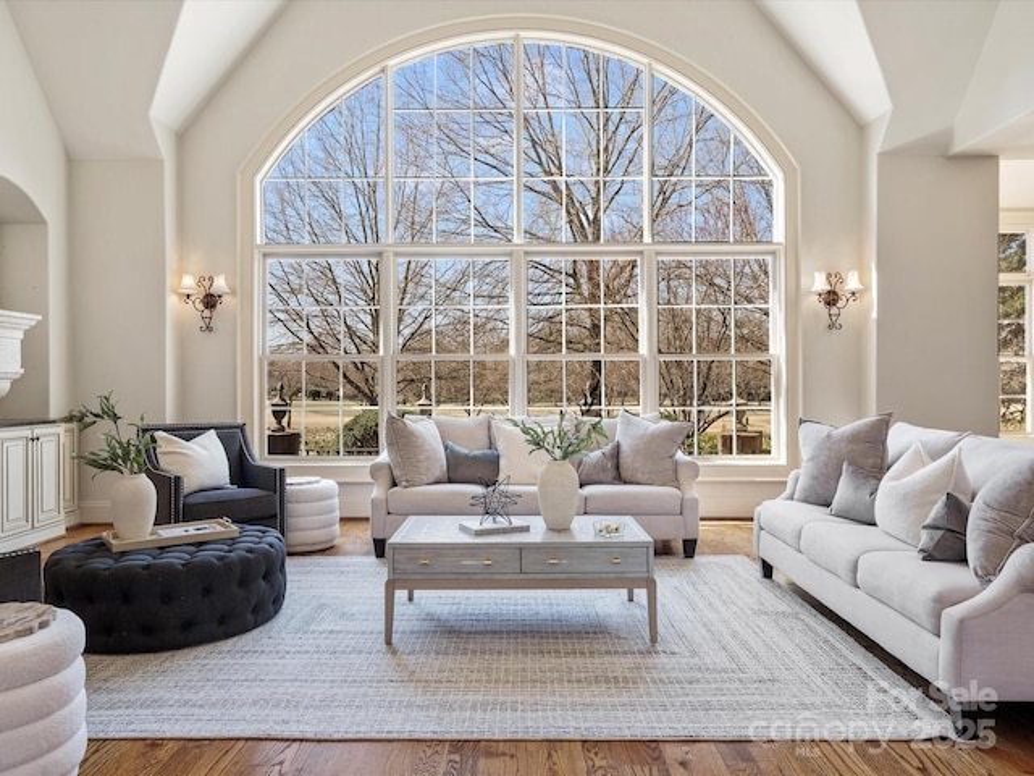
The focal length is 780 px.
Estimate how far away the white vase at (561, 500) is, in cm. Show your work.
Edge pixels: (558, 459), (560, 531)
True span ≈ 36.3 cm
Span in the image = √((560 - 558)² + (531 - 459)²) = 72 px
Distance = focal length × true span / span in the image = 780 × 36.3 / 72 = 393.2 cm
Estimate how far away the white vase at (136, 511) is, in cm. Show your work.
Edge pixels: (133, 474), (133, 540)
True span ≈ 31.9 cm
Span in the image = 540 - 474 = 66 px
Distance = focal length × true span / span in the image = 780 × 31.9 / 66 = 377.0 cm
